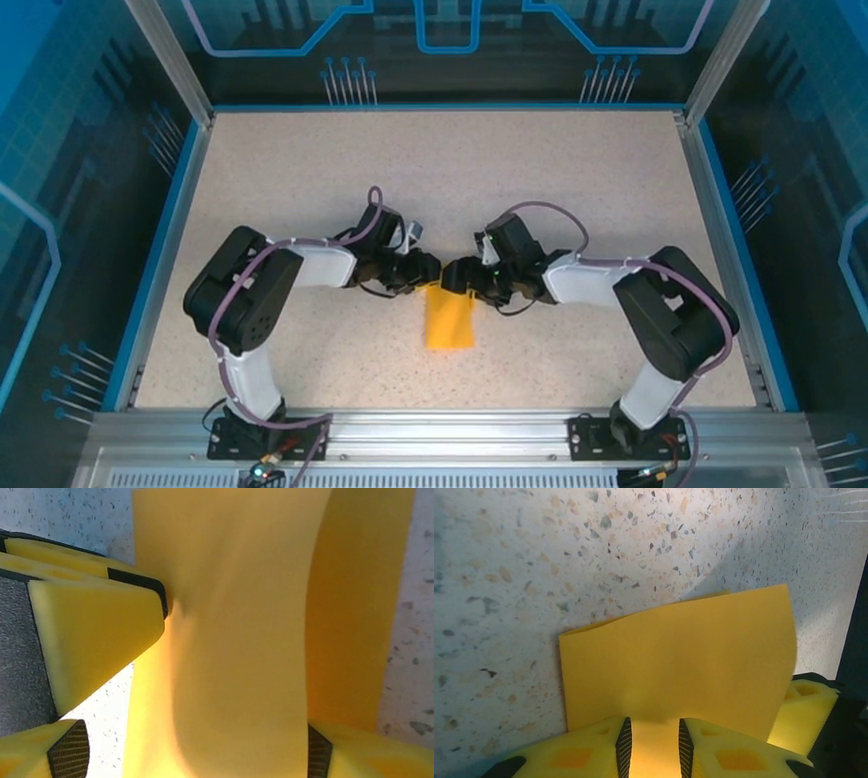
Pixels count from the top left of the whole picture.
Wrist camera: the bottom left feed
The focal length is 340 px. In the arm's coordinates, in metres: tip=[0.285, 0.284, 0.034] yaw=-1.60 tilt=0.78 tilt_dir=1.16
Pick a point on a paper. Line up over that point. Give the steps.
Paper: at (251, 615)
Going straight down, the gripper lands at: (229, 710)
Gap right in the image ≈ 0.007 m
Gap up in the image ≈ 0.031 m
Image right, in the arm's axes = (cos(yaw), sin(yaw)) = (cos(-1.60), sin(-1.60)) = (-0.029, -1.000)
Image up, in the arm's axes = (-sin(yaw), cos(yaw)) = (1.000, -0.029)
Move = gap right × image right + gap up × image up = 0.007 × (-0.029, -1.000) + 0.031 × (1.000, -0.029) = (0.031, -0.008) m
New position = tip + move = (0.285, 0.284) + (0.031, -0.008) = (0.316, 0.276) m
Length of the move = √(0.031² + (-0.008)²) = 0.032 m
Lined up already (within 0.02 m)? 0.032 ≥ 0.02, so no
